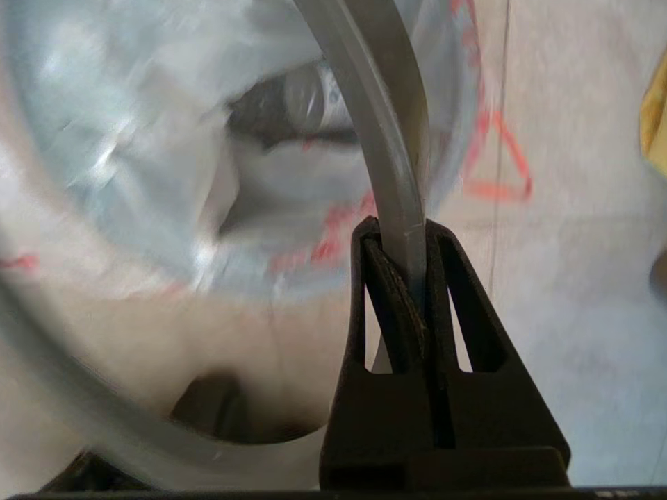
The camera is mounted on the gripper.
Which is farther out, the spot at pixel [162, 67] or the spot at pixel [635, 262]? The spot at pixel [635, 262].
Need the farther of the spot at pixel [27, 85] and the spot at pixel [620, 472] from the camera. The spot at pixel [620, 472].
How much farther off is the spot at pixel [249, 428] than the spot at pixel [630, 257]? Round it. 0.17m.
